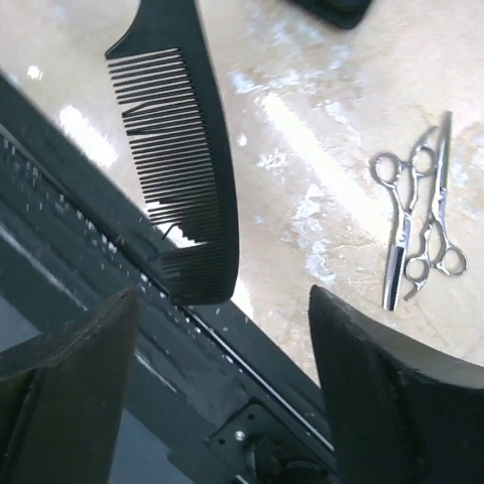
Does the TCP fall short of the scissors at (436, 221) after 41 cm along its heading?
No.
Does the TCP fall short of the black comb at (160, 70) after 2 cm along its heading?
Yes.
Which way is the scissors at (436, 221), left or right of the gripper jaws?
Right.
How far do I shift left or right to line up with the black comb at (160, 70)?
Left 2.0 cm.
